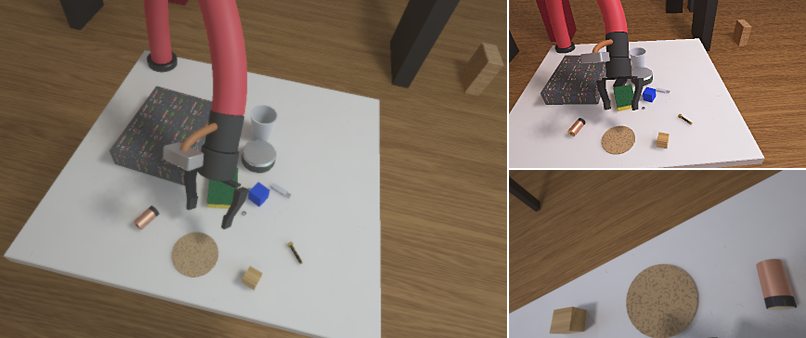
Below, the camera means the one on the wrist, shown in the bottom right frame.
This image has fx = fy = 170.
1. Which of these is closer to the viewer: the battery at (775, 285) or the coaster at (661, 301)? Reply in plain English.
The closer one is the battery.
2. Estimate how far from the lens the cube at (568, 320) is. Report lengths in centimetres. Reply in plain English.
Its depth is about 21.0 cm.
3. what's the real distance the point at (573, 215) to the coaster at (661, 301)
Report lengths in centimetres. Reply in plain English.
The distance is about 143.0 cm.
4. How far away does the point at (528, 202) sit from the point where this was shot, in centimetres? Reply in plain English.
Approximately 147.8 cm.
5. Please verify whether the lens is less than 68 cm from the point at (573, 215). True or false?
false
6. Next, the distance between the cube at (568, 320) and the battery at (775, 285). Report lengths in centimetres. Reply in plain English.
roughly 24.2 cm
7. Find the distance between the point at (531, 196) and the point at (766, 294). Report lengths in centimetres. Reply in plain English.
The distance is about 193.8 cm.
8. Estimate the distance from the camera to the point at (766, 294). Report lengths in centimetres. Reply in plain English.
17.5 cm, roughly.
